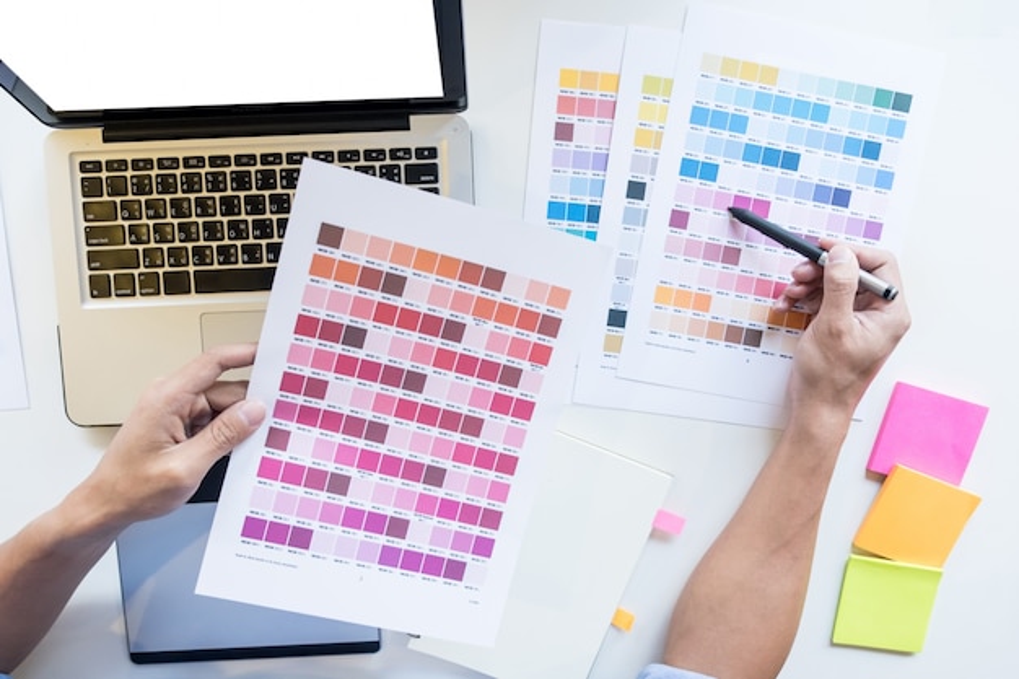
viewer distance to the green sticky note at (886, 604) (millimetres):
1048
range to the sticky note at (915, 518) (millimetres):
1039
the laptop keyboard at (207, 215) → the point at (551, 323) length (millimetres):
272
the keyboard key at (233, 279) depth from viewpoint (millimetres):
982
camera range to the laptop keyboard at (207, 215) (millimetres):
981
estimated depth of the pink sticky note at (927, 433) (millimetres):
1038
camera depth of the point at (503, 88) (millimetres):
1014
